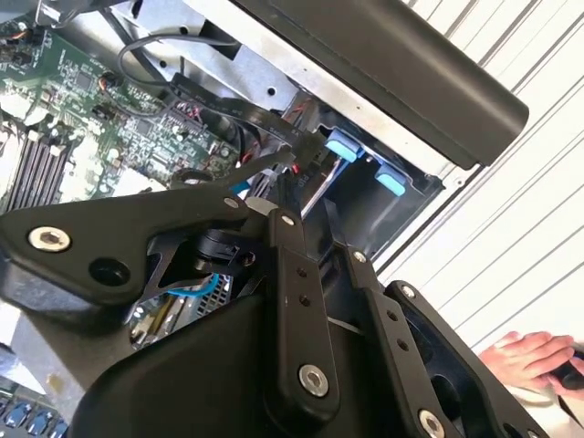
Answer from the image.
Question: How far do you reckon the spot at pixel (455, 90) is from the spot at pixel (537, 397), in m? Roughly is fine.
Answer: The distance is about 0.84 metres.

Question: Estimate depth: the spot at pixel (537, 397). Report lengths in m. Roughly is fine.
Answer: The spot at pixel (537, 397) sits about 0.73 metres away.

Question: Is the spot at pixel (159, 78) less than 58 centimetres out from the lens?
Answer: Yes

